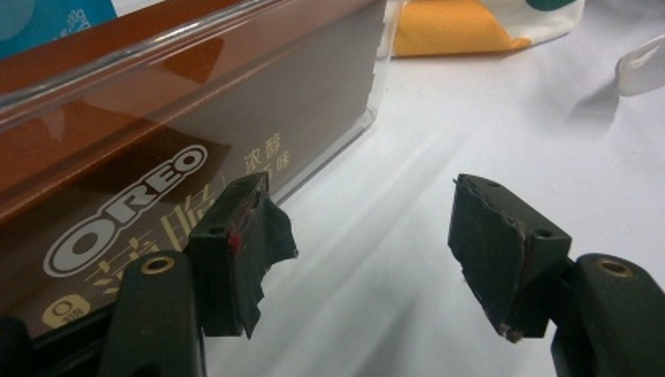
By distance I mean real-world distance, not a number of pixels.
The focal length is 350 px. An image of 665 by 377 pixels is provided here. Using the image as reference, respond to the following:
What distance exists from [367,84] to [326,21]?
0.167ft

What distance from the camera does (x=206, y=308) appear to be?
0.063m

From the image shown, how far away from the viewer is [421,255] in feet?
0.426

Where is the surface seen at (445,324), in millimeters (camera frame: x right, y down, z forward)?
(37, 45, 115)

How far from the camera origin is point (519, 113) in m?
0.188

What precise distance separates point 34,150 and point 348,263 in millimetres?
93

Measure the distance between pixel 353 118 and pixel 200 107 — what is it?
8.7 cm

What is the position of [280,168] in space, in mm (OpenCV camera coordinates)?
(-19, -7, 127)

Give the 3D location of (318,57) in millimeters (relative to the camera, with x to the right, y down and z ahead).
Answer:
(-5, -41, 110)

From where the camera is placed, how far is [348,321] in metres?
0.113

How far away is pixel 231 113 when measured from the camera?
92 mm

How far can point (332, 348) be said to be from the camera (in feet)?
0.352

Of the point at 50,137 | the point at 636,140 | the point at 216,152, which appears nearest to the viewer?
the point at 50,137

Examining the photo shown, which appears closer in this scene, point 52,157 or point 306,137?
point 52,157

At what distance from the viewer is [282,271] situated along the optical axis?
12.1 centimetres

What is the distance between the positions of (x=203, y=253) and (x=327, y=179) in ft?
0.300

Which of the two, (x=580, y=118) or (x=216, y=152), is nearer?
(x=216, y=152)

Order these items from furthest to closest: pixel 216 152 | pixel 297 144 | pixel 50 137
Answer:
pixel 297 144, pixel 216 152, pixel 50 137

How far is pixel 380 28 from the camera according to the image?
0.444 feet

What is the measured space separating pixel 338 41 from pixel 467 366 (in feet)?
0.366

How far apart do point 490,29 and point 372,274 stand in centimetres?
16.1

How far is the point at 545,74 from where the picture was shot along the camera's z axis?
21.4 centimetres

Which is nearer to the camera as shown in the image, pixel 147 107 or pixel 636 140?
pixel 147 107
